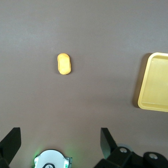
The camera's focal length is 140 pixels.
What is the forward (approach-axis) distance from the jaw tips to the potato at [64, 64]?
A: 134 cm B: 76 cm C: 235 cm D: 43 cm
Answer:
D
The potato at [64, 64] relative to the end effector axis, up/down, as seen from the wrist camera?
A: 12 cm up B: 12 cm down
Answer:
A
